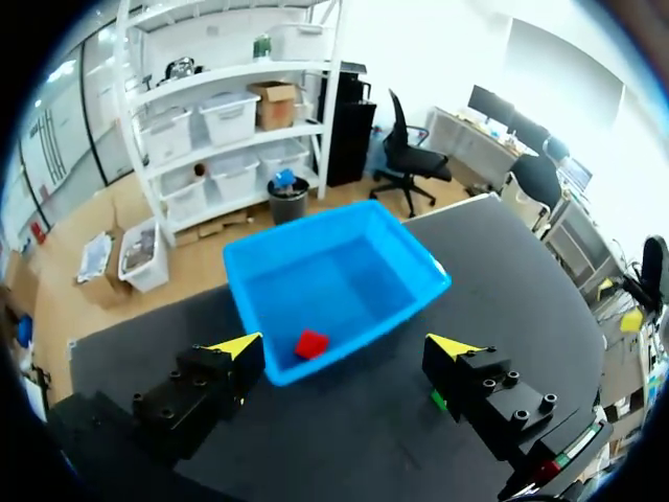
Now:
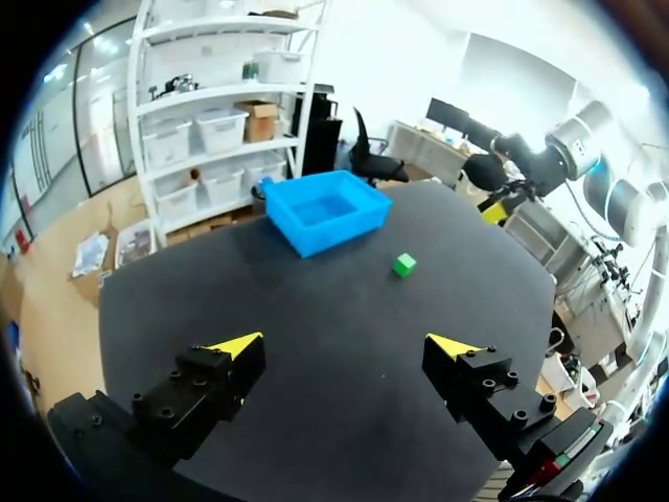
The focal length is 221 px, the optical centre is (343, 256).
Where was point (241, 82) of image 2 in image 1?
[252, 61]
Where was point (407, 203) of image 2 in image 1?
[464, 245]
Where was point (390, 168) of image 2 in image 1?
[431, 165]
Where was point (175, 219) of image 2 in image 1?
[182, 217]
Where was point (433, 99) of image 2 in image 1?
[475, 87]
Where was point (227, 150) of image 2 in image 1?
[237, 140]
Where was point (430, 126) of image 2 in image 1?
[472, 115]
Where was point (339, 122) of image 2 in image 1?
[372, 107]
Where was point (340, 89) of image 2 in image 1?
[373, 69]
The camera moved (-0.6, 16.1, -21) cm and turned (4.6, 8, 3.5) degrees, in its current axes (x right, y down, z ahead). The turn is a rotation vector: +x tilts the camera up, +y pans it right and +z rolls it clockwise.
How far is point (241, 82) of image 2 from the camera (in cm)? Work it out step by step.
Match in image 1: (252, 61)
Lens distortion: too large to triangulate
Estimated depth ≈ 99.7 cm
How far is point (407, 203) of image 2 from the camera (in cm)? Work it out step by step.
Match in image 1: (464, 245)
Lens distortion: too large to triangulate
Estimated depth ≈ 64.6 cm
